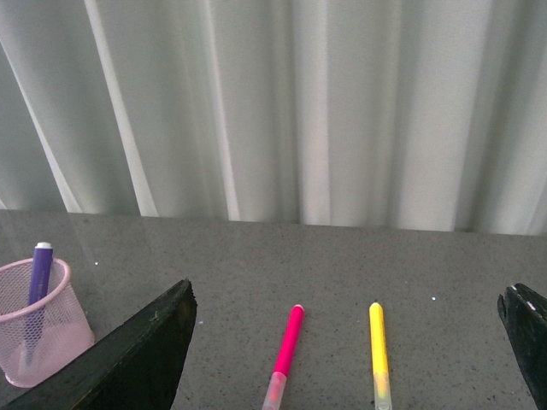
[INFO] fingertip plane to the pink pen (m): 0.158
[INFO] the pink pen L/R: left
